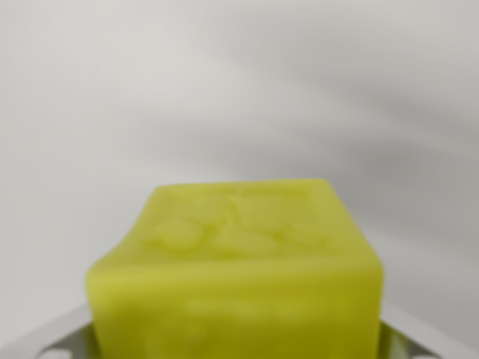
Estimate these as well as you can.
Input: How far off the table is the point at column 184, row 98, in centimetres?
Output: It's 0.0 cm up.
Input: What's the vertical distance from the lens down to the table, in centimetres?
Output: It's 29.5 cm up.
